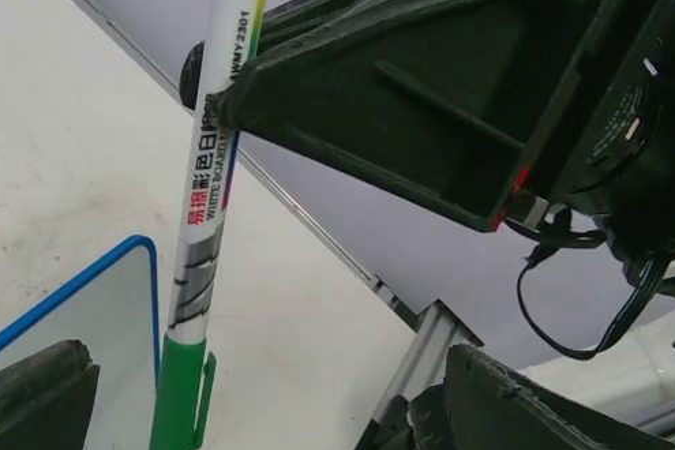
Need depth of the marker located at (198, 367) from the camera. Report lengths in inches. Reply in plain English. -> The marker located at (198, 367) is at a depth of 6 inches.
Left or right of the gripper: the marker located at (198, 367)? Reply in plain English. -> Relative to the end effector, the marker located at (198, 367) falls on the left.
